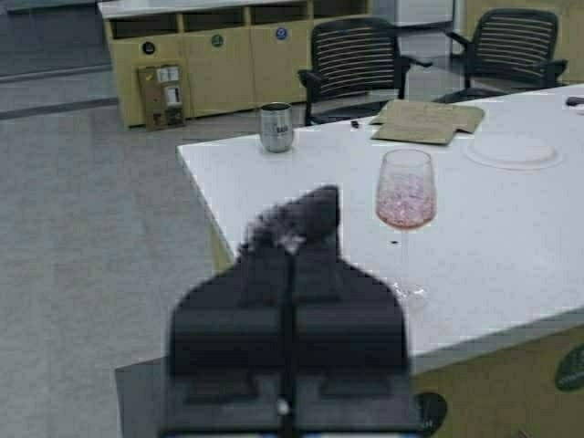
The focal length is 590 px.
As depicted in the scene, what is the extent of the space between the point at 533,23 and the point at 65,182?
270.6 centimetres

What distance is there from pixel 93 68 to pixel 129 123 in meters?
1.97

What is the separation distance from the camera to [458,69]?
519.0 cm

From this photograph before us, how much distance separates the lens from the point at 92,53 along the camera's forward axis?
6.41 meters

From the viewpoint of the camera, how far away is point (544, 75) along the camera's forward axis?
2.41 metres

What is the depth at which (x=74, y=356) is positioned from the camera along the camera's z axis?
2068 millimetres

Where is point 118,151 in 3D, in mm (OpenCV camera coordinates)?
(-1323, -379, 3959)

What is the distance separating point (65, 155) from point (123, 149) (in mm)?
377

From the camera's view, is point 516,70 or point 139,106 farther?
point 139,106

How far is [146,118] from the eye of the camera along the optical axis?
4307mm

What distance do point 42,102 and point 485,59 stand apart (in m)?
3.98

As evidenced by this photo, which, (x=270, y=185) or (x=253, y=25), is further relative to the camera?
(x=253, y=25)

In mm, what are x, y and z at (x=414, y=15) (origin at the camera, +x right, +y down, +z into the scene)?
(1042, -1986, 6059)

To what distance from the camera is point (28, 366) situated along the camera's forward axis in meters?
2.03

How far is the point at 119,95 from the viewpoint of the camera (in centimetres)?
430.5

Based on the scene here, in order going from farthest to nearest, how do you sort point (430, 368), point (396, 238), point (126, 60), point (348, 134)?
point (126, 60), point (348, 134), point (396, 238), point (430, 368)

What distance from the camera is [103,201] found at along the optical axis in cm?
323.2

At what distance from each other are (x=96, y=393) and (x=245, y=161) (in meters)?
1.06

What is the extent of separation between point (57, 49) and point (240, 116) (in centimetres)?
324.6

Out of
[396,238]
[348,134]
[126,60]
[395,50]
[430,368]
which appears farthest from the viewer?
[126,60]

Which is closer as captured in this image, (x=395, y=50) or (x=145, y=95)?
(x=395, y=50)

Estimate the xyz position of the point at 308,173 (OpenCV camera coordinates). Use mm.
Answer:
(-12, -71, 1256)

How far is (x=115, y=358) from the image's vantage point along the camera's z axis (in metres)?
2.05
